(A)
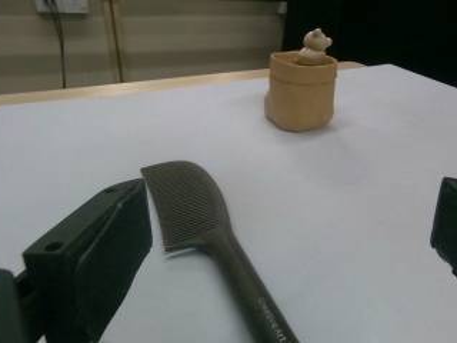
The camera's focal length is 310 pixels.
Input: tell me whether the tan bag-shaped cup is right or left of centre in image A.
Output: Right.
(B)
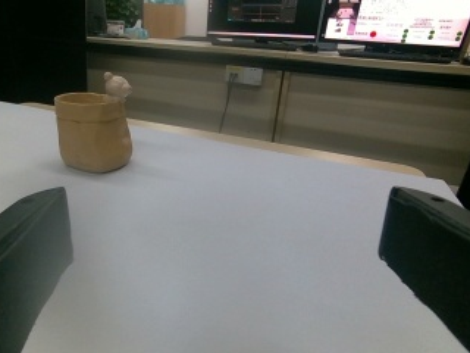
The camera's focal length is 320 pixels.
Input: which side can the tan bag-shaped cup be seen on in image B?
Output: Left.
